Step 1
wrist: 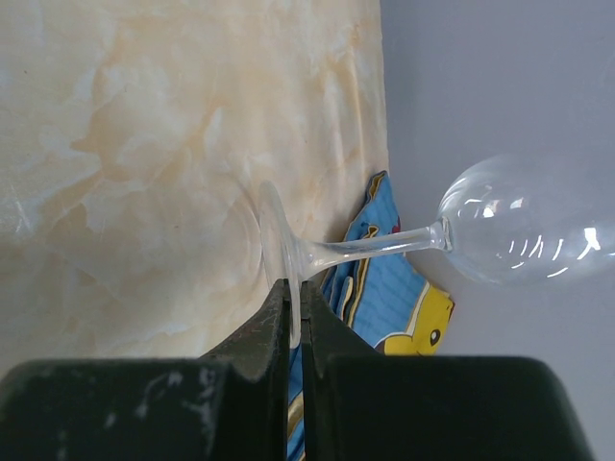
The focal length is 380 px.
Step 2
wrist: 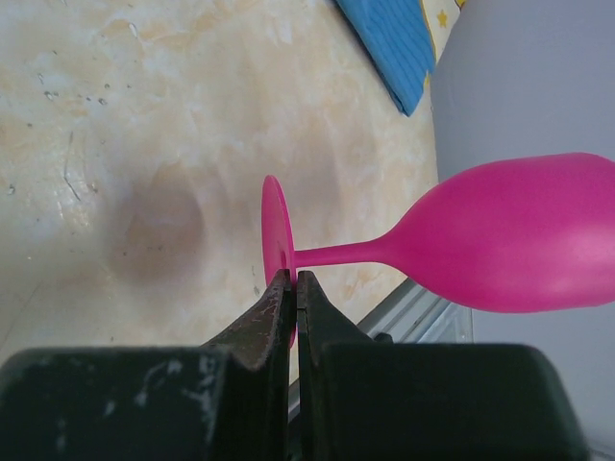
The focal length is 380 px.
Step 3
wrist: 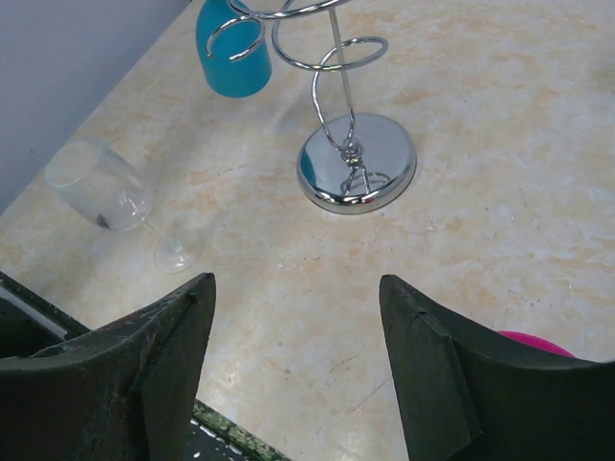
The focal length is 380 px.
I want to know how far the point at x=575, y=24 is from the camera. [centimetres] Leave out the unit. 49.6
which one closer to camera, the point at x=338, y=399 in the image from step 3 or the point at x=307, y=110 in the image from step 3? point at x=338, y=399 in the image from step 3
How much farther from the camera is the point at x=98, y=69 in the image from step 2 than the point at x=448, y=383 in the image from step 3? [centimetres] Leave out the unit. 9.0
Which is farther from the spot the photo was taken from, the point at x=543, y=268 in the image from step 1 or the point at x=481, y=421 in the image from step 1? point at x=543, y=268 in the image from step 1
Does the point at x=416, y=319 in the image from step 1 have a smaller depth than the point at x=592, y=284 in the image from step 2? Nope.
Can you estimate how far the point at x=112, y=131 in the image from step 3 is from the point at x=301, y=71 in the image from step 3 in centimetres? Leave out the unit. 34.5
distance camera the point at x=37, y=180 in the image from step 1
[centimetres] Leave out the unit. 10.4
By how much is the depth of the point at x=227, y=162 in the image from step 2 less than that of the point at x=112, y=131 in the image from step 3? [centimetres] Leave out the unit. 42.5
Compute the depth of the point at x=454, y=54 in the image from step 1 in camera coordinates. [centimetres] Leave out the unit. 29.6
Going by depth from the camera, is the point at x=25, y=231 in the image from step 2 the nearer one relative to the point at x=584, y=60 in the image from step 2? Yep.
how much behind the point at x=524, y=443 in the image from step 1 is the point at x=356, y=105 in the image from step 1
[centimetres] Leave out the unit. 22.3
